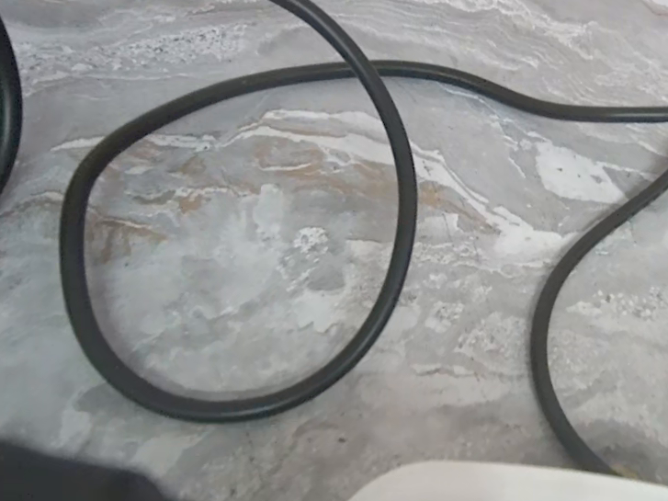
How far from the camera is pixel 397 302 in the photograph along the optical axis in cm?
17.0

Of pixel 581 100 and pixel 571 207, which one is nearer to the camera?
pixel 571 207

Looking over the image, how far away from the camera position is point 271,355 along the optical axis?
0.551 ft

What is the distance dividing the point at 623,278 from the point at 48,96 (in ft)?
0.578

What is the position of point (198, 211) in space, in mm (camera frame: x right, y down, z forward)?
(-34, -11, 189)

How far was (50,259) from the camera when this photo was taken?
7.28 inches

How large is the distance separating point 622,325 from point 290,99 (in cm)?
12.3

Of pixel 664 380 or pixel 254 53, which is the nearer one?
pixel 664 380

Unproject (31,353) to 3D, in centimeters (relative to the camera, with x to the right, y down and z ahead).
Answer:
(-6.6, 2.2, 17.3)

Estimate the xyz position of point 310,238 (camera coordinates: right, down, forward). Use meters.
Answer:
(-0.005, -0.003, 0.183)

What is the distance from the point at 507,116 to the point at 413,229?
5.7 centimetres

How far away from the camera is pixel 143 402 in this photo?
163 millimetres

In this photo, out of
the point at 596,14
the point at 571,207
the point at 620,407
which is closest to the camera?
the point at 620,407

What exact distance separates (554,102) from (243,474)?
143 mm

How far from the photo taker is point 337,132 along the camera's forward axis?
20.0 centimetres

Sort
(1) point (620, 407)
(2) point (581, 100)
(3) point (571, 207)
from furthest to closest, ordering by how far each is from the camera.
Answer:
(2) point (581, 100) → (3) point (571, 207) → (1) point (620, 407)

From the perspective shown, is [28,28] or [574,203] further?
[28,28]

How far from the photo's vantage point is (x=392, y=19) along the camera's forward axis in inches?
8.82

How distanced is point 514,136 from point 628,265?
2.19 inches

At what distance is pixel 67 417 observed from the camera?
6.50 inches

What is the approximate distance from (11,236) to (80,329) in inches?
1.37

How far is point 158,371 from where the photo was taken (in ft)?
0.553

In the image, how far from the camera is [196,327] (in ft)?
0.568
